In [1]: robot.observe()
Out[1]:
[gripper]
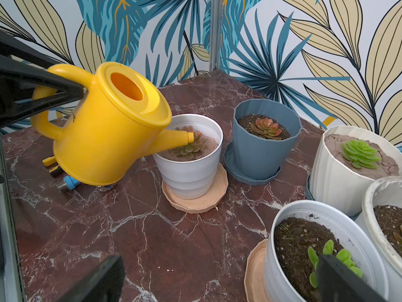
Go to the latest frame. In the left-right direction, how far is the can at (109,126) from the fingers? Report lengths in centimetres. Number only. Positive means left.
11.9

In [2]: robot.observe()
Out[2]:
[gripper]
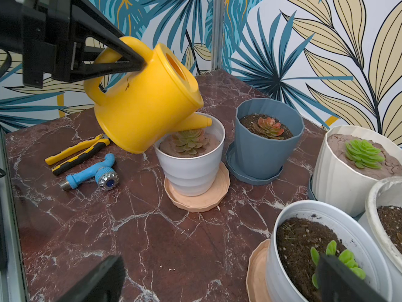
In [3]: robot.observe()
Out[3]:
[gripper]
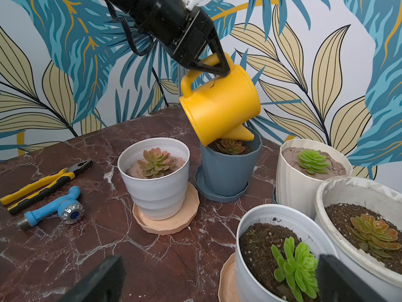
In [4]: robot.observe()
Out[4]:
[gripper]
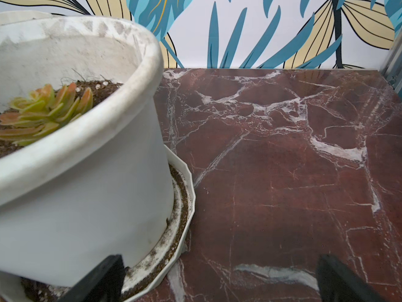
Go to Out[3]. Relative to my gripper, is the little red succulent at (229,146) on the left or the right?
right

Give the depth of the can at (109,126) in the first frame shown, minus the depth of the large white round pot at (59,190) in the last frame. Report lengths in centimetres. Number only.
13.5

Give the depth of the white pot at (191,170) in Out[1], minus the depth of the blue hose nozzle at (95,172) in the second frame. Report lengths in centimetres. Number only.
-8.6

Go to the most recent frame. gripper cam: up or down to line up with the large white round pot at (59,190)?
up

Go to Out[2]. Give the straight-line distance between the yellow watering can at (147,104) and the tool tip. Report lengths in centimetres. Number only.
21.0

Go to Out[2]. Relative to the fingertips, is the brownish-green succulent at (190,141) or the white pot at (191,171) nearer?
white pot

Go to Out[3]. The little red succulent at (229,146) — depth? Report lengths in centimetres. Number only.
42.5

